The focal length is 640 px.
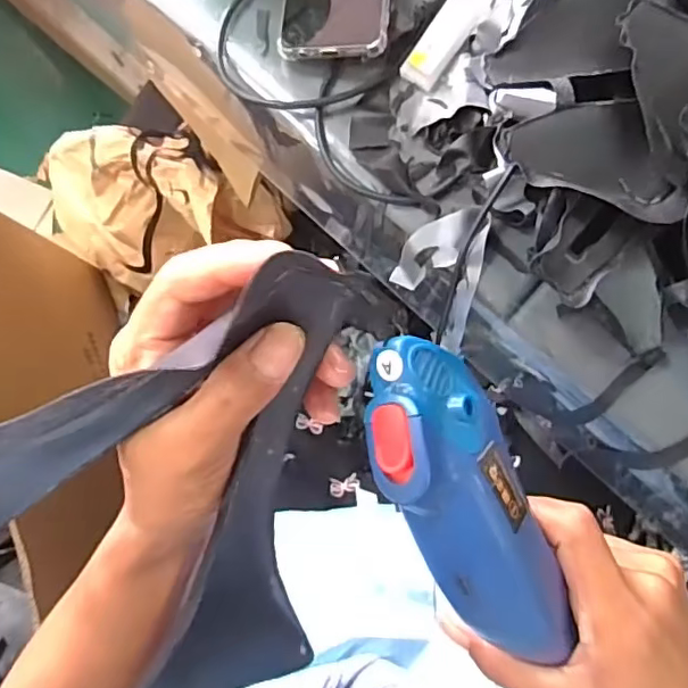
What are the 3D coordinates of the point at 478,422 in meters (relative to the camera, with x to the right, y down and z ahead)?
(0.046, 0.026, 0.214)

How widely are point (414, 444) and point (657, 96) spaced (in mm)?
272

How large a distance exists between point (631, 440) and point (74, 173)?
105.4 centimetres

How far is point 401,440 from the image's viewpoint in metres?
0.201

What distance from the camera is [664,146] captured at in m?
0.340

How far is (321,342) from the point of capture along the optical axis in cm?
21.3

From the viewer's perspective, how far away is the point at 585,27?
348 mm

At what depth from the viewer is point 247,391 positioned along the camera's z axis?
0.203m

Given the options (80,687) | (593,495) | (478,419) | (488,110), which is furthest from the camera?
(593,495)

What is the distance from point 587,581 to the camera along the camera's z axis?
230 mm

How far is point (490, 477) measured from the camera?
0.693 ft

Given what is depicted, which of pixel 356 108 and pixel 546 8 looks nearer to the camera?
pixel 546 8

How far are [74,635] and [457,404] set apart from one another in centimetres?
20.1

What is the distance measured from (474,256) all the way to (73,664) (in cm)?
31.0

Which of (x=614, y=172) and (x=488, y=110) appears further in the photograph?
(x=488, y=110)

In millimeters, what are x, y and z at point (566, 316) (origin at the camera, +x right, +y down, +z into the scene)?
(150, -19, 415)

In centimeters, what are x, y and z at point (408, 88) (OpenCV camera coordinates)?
(4.8, -18.5, 44.6)

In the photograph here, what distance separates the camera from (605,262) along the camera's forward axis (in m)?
0.352

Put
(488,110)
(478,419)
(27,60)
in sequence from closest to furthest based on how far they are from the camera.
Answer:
(478,419) < (488,110) < (27,60)

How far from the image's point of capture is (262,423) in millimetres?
223

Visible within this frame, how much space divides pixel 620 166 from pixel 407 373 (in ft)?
0.747

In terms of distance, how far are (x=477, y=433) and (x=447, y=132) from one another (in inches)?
11.38

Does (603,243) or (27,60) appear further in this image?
(27,60)
